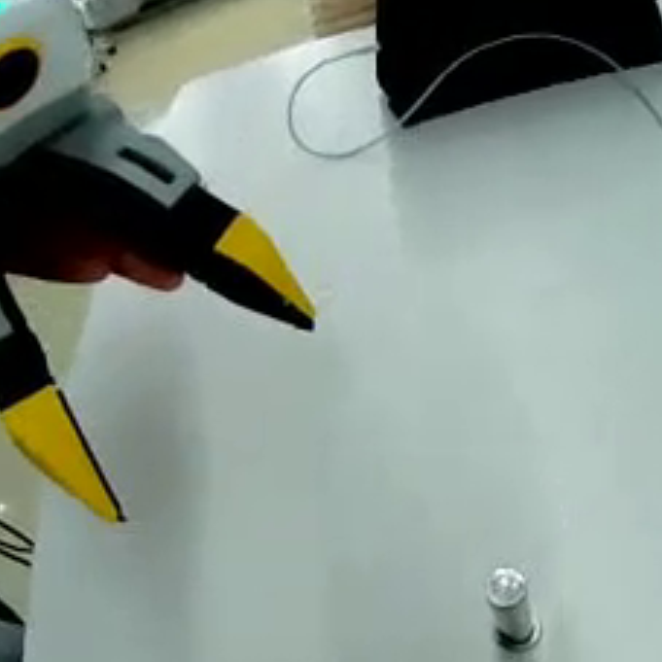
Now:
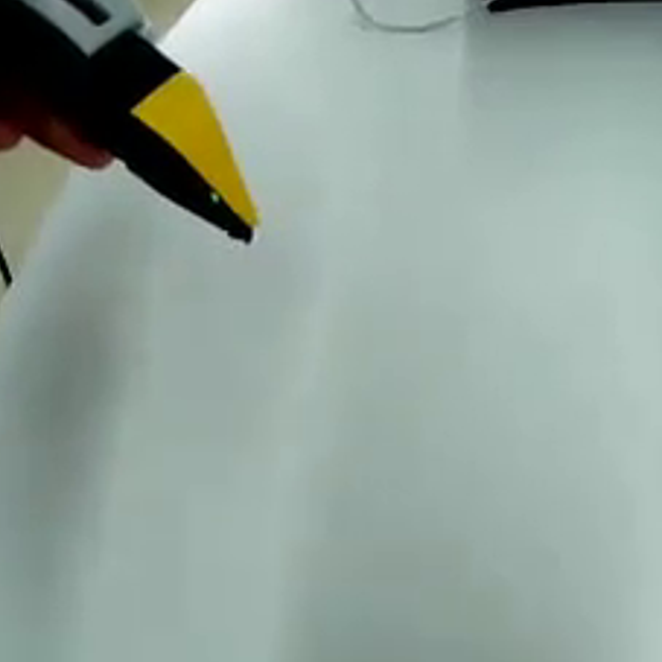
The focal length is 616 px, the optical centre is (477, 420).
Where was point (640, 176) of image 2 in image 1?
[541, 239]
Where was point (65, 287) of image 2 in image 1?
[126, 384]
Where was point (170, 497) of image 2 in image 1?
[251, 526]
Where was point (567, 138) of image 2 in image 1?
[484, 221]
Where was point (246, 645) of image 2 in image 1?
[330, 611]
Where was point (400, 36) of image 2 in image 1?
[337, 161]
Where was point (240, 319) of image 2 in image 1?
[275, 395]
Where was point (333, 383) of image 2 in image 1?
[355, 425]
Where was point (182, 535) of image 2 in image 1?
[266, 549]
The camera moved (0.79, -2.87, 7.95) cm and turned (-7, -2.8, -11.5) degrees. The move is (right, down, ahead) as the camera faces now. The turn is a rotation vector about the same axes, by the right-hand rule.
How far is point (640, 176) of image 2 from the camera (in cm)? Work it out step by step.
Same point in image 1: (541, 239)
Lens distortion: too large to triangulate
Estimated depth ≈ 22.2 cm
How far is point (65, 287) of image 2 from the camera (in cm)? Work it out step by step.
Same point in image 1: (126, 384)
Lens distortion: too large to triangulate
Estimated depth ≈ 22.2 cm
